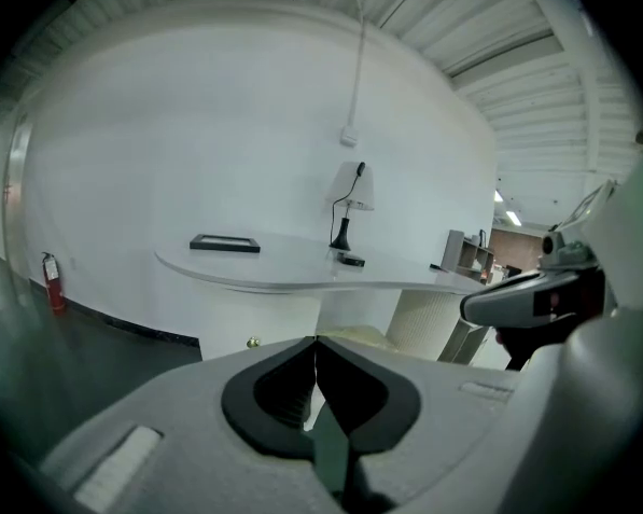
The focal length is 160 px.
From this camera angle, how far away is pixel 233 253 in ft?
1.047

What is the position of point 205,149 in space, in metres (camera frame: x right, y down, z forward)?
(-0.554, -0.518, 0.595)

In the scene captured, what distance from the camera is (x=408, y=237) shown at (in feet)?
3.371

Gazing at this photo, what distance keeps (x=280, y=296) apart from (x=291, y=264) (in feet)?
0.227

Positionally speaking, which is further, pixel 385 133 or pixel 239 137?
pixel 385 133

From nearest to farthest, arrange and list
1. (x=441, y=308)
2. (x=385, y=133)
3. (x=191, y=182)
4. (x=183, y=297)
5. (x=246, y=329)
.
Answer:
(x=246, y=329)
(x=441, y=308)
(x=191, y=182)
(x=183, y=297)
(x=385, y=133)

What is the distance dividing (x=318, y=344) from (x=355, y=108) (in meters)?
1.132

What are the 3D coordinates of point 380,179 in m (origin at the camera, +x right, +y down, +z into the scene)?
(0.348, -0.457, 0.876)

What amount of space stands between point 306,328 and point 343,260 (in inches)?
7.96

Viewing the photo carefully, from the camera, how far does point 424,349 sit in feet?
1.891

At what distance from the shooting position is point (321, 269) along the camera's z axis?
1.104 ft

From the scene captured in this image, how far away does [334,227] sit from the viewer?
855mm

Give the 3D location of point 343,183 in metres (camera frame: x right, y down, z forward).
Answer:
(0.085, -0.288, 0.605)

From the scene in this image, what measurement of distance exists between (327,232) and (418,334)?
2.132 feet

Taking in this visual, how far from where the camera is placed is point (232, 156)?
644mm

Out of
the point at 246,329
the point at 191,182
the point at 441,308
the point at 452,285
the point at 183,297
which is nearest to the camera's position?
the point at 246,329

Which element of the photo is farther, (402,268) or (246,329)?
(402,268)

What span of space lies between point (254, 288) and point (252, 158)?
0.727m

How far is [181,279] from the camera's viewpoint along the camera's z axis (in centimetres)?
69.4

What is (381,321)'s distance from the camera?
1.110m

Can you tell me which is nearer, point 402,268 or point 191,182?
point 402,268

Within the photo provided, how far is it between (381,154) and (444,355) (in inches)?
61.45

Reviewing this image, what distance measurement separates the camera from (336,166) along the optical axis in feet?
2.602
